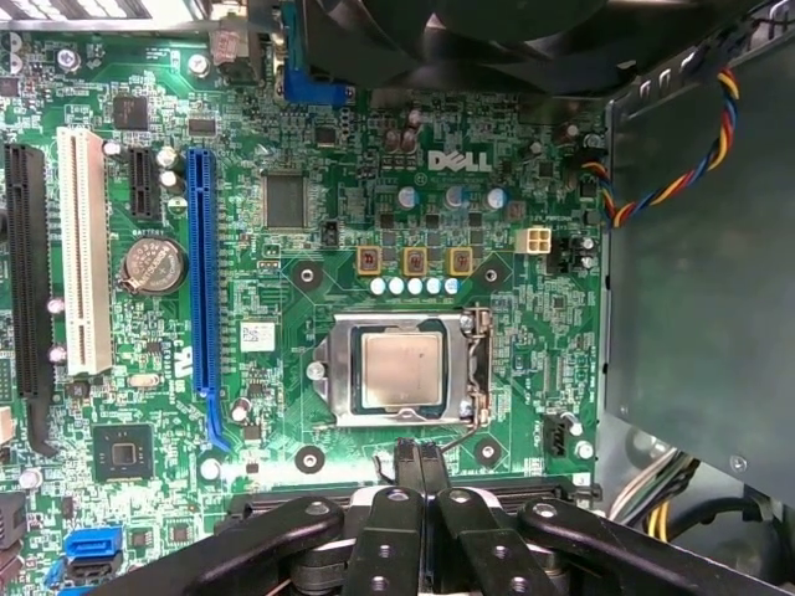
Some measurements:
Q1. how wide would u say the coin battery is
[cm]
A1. ~2 centimeters.

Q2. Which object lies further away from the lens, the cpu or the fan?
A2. The cpu.

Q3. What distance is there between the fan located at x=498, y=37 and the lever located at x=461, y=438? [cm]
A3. ~15 centimeters.

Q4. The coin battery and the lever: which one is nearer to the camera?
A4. The coin battery.

